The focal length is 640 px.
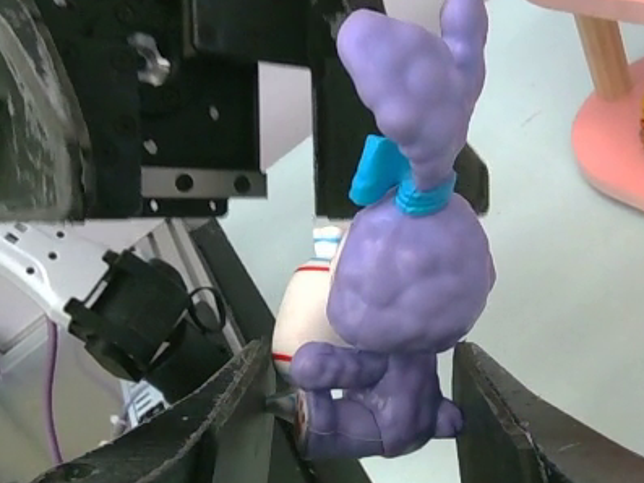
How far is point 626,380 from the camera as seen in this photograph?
0.38 m

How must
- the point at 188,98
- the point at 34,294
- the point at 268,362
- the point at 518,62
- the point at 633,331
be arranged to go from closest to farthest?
the point at 268,362 → the point at 188,98 → the point at 633,331 → the point at 34,294 → the point at 518,62

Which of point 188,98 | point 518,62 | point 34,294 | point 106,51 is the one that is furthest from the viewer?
point 518,62

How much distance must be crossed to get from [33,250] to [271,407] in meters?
0.40

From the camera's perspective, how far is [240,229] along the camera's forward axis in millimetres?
742

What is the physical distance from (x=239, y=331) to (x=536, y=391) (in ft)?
1.00

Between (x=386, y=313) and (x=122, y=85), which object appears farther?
(x=122, y=85)

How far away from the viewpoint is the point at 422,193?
110 millimetres

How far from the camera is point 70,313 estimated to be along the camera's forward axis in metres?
0.47

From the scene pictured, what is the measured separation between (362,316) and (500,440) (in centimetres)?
3.4

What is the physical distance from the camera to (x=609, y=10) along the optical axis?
34.1cm

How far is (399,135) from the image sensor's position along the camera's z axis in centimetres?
10.1

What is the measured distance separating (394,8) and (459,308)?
0.77 meters

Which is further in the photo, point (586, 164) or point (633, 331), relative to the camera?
point (586, 164)

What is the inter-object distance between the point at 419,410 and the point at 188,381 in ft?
1.50

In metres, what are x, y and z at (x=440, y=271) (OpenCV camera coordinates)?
(0.021, 0.005, 0.110)

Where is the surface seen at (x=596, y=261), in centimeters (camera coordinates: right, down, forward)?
(20.3, 1.5, 45.5)

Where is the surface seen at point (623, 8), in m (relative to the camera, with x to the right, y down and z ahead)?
(0.160, -0.123, 0.331)

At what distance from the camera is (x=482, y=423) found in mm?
106

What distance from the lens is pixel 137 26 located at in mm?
202

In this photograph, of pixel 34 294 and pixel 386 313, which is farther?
pixel 34 294

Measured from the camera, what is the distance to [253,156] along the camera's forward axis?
22.3cm
